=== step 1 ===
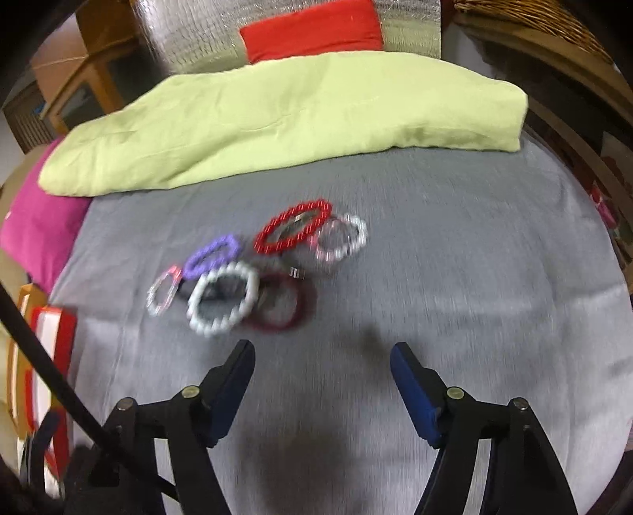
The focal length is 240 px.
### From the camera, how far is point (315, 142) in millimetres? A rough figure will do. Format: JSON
{"estimate_mm": 250}

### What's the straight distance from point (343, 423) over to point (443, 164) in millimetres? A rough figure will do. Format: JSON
{"estimate_mm": 277}

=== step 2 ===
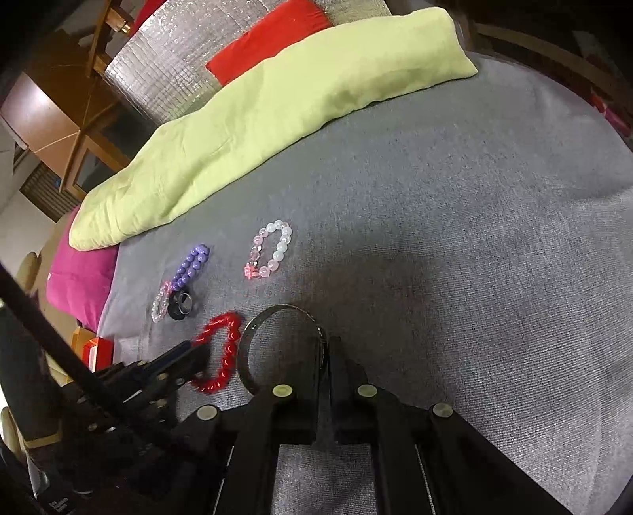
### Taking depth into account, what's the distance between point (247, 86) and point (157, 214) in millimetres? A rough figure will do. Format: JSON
{"estimate_mm": 257}

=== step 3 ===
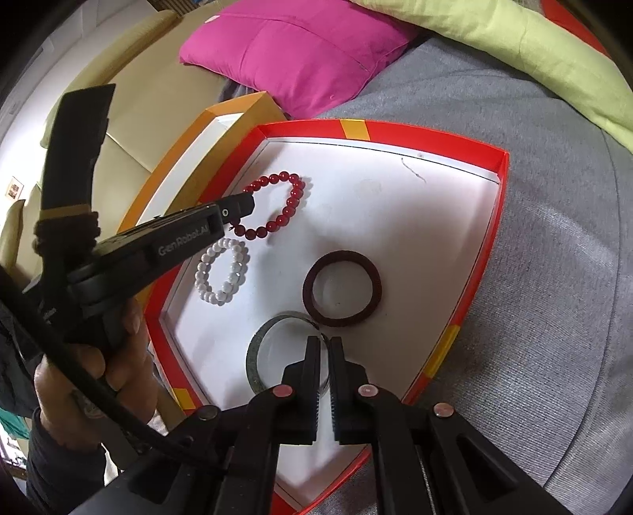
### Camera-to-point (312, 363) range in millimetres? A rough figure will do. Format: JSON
{"estimate_mm": 95}

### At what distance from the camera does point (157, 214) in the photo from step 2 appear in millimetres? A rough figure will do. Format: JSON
{"estimate_mm": 342}

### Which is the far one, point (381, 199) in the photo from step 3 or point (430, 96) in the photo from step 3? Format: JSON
{"estimate": "point (430, 96) in the photo from step 3"}

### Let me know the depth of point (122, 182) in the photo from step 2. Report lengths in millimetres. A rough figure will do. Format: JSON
{"estimate_mm": 378}

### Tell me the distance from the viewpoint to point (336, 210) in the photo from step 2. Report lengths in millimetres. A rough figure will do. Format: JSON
{"estimate_mm": 174}

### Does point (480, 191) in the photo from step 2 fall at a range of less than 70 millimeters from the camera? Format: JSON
{"estimate": false}

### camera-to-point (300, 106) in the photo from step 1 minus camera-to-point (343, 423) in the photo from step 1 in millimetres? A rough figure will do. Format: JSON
{"estimate_mm": 116}

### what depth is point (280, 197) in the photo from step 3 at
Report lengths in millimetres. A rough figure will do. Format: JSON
{"estimate_mm": 208}

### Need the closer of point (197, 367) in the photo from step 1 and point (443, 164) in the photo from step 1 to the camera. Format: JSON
{"estimate": "point (197, 367) in the photo from step 1"}

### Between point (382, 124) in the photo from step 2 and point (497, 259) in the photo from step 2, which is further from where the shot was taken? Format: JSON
{"estimate": "point (382, 124) in the photo from step 2"}

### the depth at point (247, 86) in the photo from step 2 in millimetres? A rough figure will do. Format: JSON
{"estimate_mm": 269}

